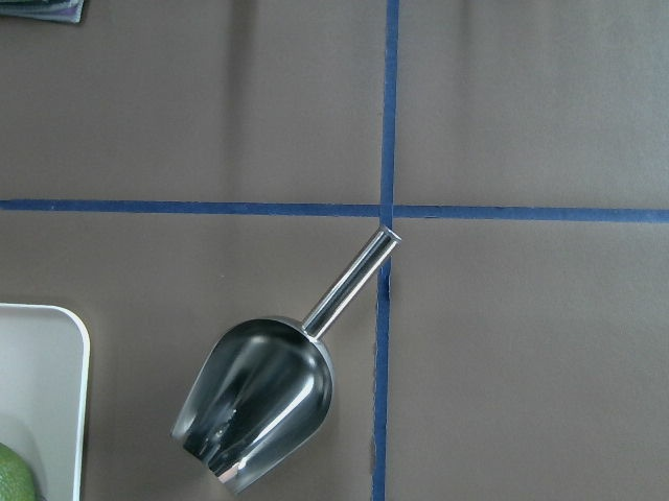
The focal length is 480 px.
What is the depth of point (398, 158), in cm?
39.5
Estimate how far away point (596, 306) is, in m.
0.372
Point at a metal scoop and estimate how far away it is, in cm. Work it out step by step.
Location: (258, 399)
Opposite edges: (200, 459), (400, 239)
Span in the image = sqrt((400 - 200)^2 + (459 - 239)^2) = 297 px
Real span ≈ 23.1 cm
Distance from the camera = focal length * real span / span in the image = 480 * 23.1 / 297 = 37.3 cm
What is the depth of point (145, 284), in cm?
41.0
